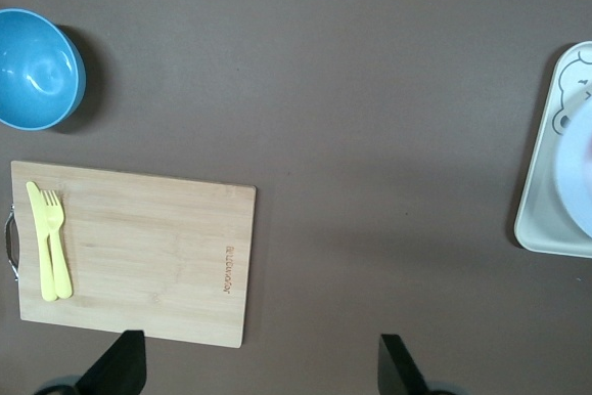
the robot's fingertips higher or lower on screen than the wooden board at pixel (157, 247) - lower
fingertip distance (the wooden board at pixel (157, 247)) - 415 millimeters
